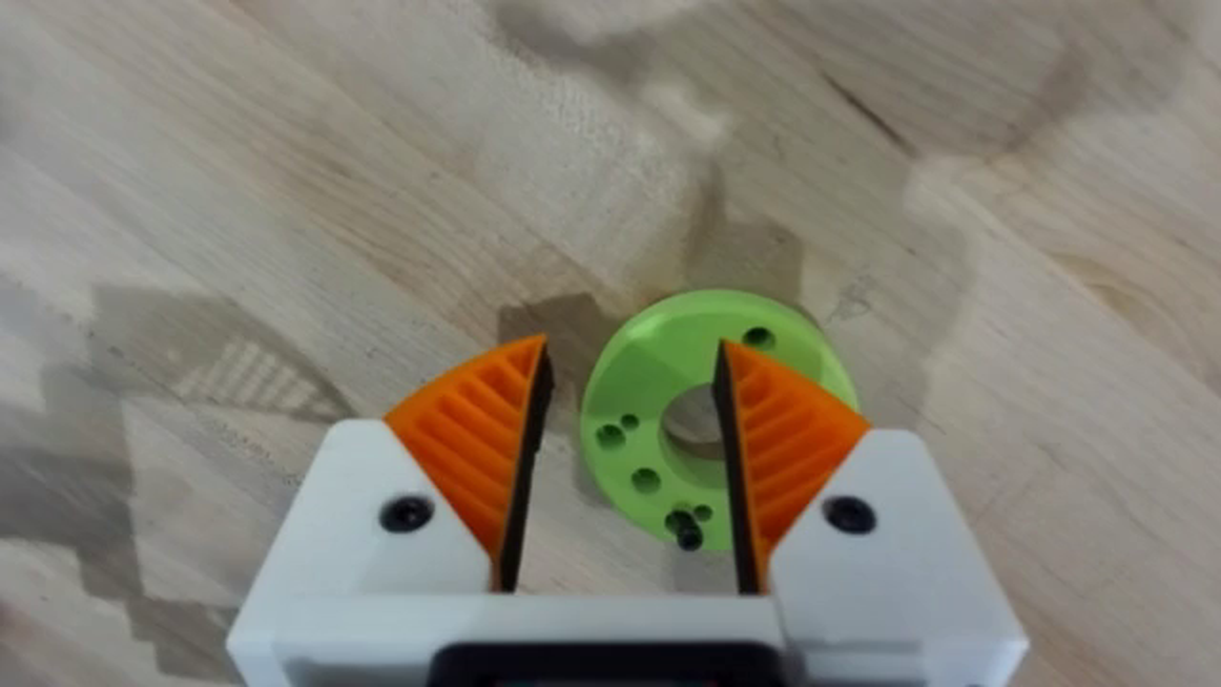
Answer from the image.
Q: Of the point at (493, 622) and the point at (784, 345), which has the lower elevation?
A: The point at (784, 345).
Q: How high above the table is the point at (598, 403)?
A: About 2.1 centimeters.
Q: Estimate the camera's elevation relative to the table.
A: About 22.1 centimeters.
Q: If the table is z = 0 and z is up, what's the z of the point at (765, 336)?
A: About 1.5 centimeters.
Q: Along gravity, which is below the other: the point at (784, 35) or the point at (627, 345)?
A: The point at (784, 35).
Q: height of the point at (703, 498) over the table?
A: About 2.0 centimeters.
